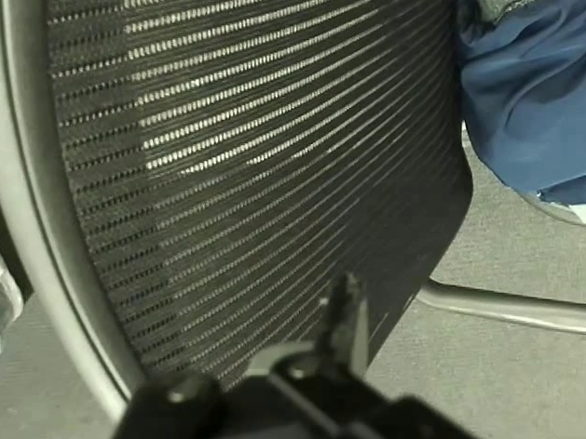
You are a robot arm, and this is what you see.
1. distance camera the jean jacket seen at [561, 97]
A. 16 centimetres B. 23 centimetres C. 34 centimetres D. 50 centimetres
D
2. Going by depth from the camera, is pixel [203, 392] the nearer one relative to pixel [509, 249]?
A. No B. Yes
B
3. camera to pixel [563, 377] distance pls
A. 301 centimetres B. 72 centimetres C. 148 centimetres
C
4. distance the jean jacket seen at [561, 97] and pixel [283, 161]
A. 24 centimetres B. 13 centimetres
A
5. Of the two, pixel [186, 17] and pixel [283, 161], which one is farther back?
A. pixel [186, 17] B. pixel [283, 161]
B
